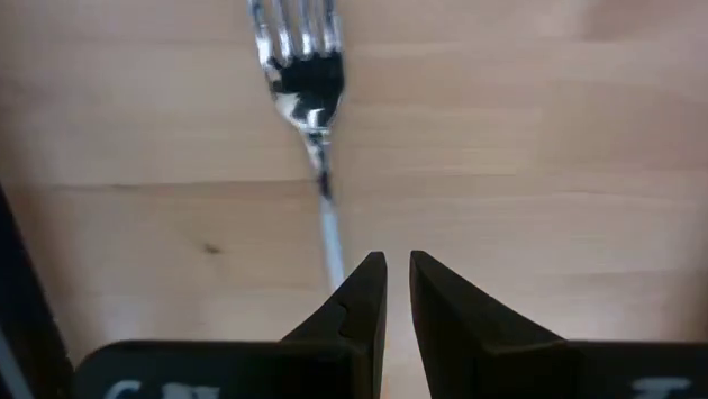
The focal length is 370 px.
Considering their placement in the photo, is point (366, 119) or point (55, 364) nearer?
point (366, 119)

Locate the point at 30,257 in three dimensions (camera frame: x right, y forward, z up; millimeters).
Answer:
(-147, 164, -27)

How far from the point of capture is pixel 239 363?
0.116 ft

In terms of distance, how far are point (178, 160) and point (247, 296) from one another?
7.3cm

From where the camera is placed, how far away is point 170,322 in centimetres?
18.4

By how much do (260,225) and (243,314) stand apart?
0.054 meters

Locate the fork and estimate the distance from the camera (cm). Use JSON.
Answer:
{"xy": [309, 89], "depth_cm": 13.5}

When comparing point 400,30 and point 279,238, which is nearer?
point 400,30

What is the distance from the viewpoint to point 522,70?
0.134 meters

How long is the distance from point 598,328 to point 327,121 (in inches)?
7.18

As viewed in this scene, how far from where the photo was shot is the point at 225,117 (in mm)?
139

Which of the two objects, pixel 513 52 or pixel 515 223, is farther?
pixel 515 223

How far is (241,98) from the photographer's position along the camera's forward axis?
0.136m

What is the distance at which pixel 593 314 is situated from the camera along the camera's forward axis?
0.190m

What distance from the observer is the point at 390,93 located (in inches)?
5.40

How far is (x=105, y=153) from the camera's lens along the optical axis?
144 millimetres

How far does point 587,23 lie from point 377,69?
0.250ft

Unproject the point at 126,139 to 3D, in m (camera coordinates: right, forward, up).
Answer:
(-0.089, 0.142, 0.023)
